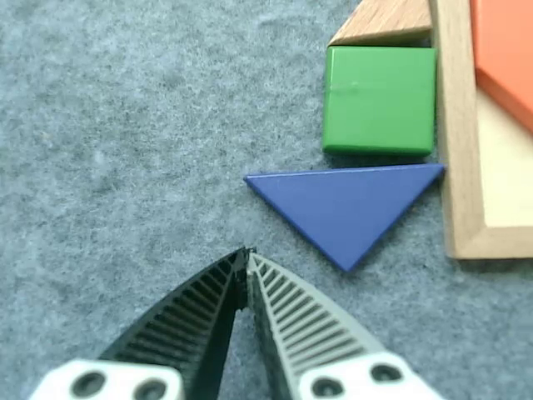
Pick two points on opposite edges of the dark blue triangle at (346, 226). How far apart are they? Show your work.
Real size ≈ 3.1 cm
Endpoints: (343, 169), (349, 269)
Size in the image = √((349 − 343)² + (269 − 169)²) = 100 px
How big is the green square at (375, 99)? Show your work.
Real size ≈ 3.3 cm
Endpoints: (325, 98), (434, 101)
Size in the image = √((434 − 325)² + (101 − 98)²) = 109 px
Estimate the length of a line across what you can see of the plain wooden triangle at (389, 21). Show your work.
Real size ≈ 2.6 cm
Endpoints: (344, 22), (430, 21)
Size in the image = √((430 − 344)² + (22 − 21)²) = 86 px
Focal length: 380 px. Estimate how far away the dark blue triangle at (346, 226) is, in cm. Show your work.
Distance from the camera = focal length × real size ÷ size in the image = 380 × 3.1 ÷ 100 = 11.8 cm
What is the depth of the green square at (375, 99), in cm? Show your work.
Distance from the camera = focal length × real size ÷ size in the image = 380 × 3.3 ÷ 109 = 11.5 cm
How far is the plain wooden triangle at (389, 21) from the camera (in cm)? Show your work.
Distance from the camera = focal length × real size ÷ size in the image = 380 × 2.6 ÷ 86 = 11.5 cm
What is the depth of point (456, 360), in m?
0.120
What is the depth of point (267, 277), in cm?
10.7
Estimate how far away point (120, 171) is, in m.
0.132
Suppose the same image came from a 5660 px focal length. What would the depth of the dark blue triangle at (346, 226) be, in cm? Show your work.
Distance from the camera = focal length × real size ÷ size in the image = 5660 × 3.1 ÷ 100 = 175.5 cm
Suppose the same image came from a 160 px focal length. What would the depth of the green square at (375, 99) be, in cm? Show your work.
Distance from the camera = focal length × real size ÷ size in the image = 160 × 3.3 ÷ 109 = 4.8 cm
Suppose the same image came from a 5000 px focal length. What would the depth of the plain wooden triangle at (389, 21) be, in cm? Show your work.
Distance from the camera = focal length × real size ÷ size in the image = 5000 × 2.6 ÷ 86 = 151.2 cm
